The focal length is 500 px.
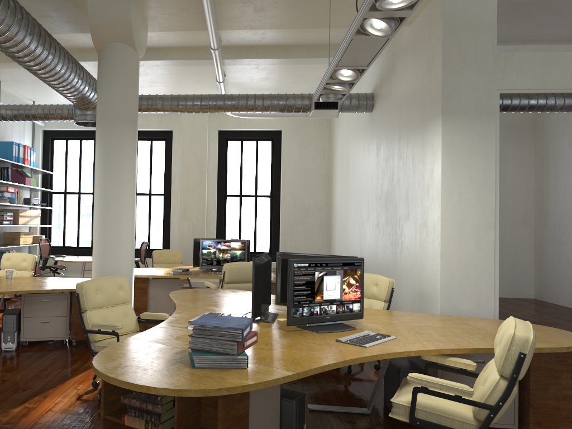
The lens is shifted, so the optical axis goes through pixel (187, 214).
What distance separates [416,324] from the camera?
4147mm

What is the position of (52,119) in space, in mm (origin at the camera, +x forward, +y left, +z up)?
(9439, 2558, 1804)

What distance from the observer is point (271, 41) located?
7.78m

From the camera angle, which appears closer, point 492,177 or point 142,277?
point 492,177

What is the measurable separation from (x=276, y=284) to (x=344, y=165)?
6.26m

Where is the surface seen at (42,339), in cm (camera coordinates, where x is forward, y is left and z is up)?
(608, 177, -153)

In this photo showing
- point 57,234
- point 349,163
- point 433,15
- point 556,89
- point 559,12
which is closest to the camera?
point 556,89

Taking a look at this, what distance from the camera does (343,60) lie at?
3992 mm

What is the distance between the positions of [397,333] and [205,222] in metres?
8.59

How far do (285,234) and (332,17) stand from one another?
679 centimetres

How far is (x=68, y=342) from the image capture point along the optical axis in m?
6.30

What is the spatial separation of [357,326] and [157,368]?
2.02 m

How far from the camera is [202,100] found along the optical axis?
8365 mm

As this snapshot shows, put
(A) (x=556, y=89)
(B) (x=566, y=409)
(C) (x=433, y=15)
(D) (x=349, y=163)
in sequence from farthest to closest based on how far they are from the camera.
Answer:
(D) (x=349, y=163)
(C) (x=433, y=15)
(A) (x=556, y=89)
(B) (x=566, y=409)

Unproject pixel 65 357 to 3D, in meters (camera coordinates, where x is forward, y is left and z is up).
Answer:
(5.61, 1.38, -1.62)

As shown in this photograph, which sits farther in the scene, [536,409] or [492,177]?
[492,177]

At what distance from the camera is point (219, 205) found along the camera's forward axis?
1260cm

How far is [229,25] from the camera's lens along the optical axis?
644cm

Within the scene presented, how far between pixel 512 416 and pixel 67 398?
351 centimetres

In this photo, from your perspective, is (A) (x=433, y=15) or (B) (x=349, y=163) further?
(B) (x=349, y=163)

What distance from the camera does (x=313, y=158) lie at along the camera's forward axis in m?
12.2

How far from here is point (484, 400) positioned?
107 inches

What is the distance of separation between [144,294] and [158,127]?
5962mm
